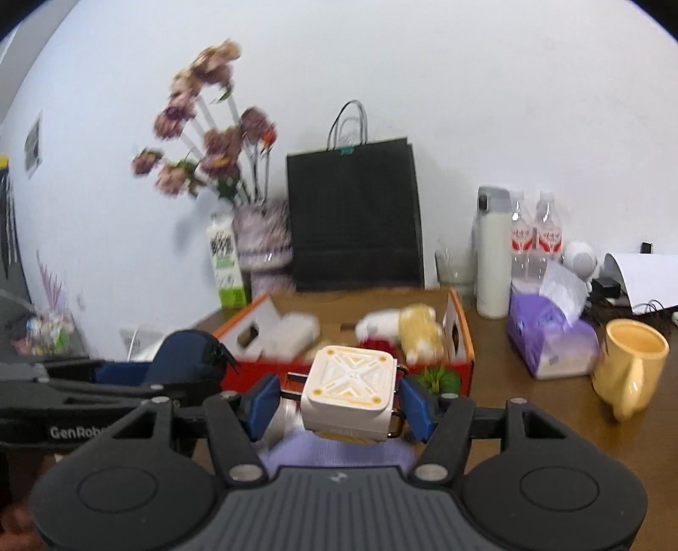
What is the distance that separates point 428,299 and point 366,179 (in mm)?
241

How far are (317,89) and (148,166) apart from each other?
423 millimetres

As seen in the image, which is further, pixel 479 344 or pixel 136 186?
pixel 136 186

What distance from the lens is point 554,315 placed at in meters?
0.334

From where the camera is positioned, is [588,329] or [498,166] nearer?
[588,329]

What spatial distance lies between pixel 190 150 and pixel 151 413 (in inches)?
32.35

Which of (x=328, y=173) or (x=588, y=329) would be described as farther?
(x=328, y=173)

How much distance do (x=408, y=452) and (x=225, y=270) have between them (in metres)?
0.620

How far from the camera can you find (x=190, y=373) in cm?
16.7

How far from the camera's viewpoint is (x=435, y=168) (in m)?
0.584

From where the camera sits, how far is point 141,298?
1024mm

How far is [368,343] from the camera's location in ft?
1.409

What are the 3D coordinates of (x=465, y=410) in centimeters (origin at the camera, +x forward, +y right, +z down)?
(8.7, 3.8, 3.2)

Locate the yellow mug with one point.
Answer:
(630, 368)

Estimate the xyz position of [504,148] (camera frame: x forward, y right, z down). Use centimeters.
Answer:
(51.9, 33.4, -32.1)

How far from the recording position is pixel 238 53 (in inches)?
14.67

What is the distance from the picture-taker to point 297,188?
0.584 metres

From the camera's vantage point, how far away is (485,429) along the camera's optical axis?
8.8 centimetres
